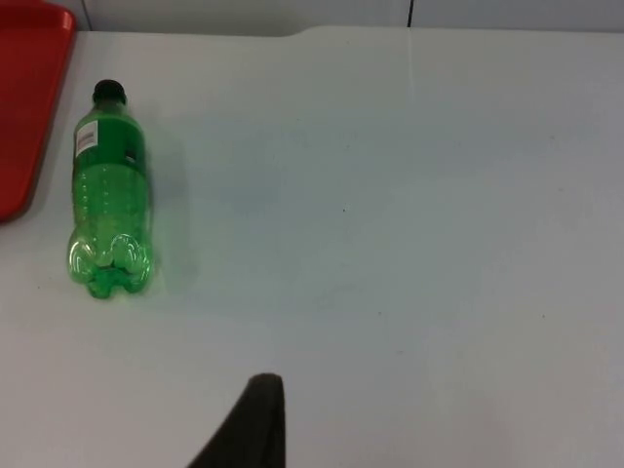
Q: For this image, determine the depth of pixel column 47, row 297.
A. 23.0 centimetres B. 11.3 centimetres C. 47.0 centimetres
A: C
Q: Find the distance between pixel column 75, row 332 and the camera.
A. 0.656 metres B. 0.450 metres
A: B
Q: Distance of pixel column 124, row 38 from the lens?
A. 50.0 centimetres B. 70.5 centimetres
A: B
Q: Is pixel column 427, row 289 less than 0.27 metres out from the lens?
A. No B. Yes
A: A
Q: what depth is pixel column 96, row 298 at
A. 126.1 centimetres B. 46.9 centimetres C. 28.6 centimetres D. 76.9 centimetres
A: B
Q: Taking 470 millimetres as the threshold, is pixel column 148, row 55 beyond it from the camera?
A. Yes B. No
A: A
